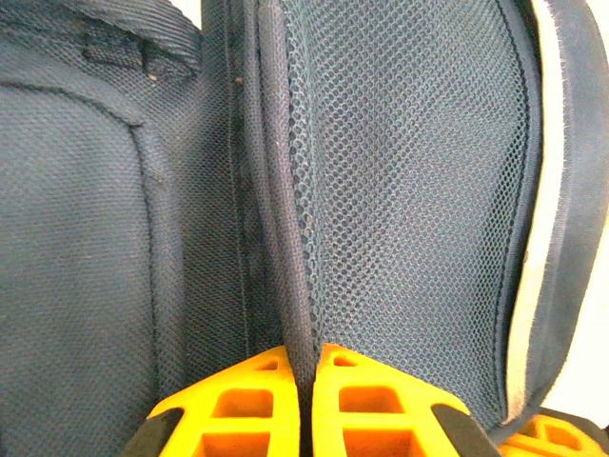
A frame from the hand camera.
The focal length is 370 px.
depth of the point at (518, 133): 12.2 cm
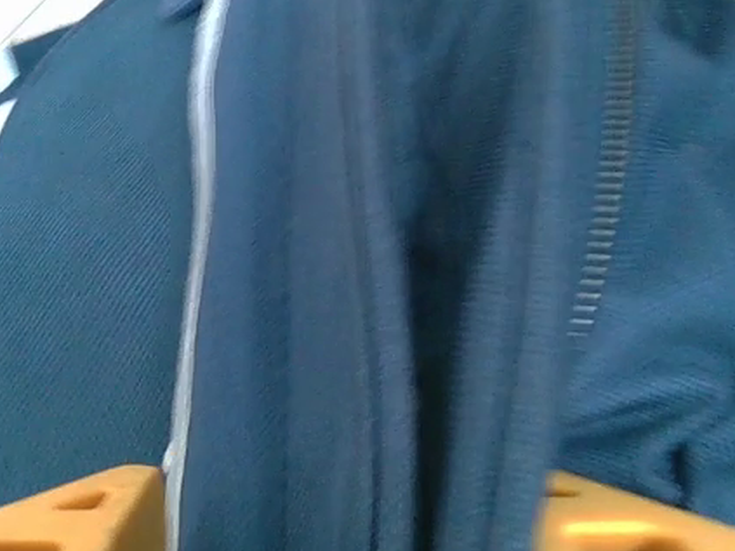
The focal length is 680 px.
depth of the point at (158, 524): 9.1 cm
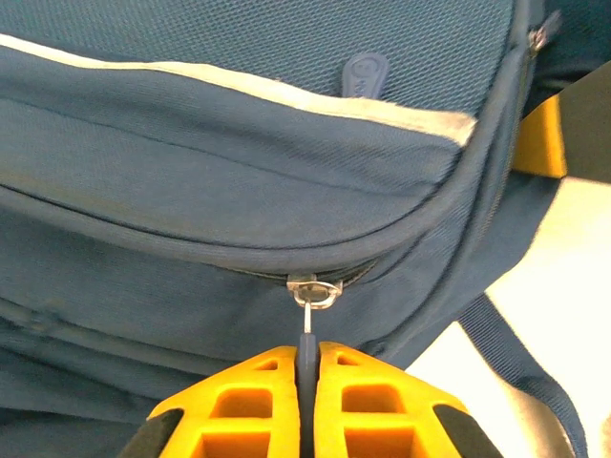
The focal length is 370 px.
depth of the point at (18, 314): 13.9 cm
